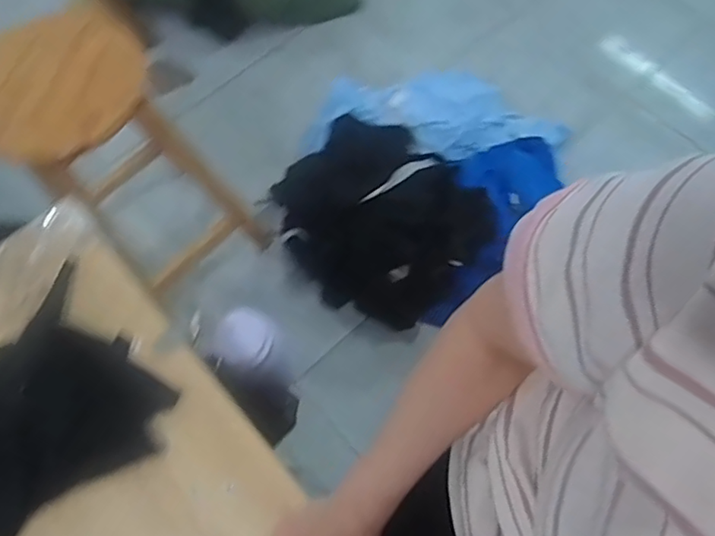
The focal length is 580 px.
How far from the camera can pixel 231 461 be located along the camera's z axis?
527mm

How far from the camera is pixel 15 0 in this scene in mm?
1788

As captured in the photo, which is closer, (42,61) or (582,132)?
(42,61)

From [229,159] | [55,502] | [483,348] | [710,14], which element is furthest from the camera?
[710,14]

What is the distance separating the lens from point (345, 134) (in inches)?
50.22

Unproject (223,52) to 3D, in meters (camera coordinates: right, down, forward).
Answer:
(-0.381, -0.614, 1.655)

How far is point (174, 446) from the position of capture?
0.534m

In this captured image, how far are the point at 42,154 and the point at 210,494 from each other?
1.948 feet

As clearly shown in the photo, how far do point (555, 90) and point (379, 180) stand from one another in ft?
2.190

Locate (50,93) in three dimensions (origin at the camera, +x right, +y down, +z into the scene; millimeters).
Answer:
(-444, -252, 841)

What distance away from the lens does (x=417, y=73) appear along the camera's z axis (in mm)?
1664

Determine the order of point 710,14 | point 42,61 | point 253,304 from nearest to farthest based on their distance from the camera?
point 42,61 → point 253,304 → point 710,14

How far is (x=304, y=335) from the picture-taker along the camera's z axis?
1343mm

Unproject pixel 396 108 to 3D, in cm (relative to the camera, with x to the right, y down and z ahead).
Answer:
(9.1, -37.7, 136.7)

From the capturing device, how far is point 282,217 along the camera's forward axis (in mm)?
1384

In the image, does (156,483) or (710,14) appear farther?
(710,14)

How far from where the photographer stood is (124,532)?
509 millimetres

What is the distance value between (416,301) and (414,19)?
32.27 inches

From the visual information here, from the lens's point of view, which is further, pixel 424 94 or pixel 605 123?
pixel 605 123

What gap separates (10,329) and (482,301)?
0.457 m

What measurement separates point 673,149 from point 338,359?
106.4 cm

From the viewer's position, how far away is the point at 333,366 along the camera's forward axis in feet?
4.346

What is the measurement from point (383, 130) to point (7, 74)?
744mm
